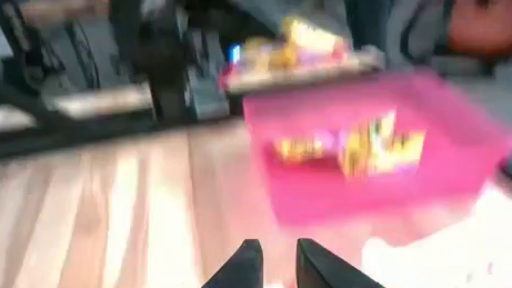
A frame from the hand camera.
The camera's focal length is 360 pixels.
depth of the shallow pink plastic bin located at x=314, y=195 34.4 centimeters.
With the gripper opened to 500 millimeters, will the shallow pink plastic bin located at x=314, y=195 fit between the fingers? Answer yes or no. Yes.
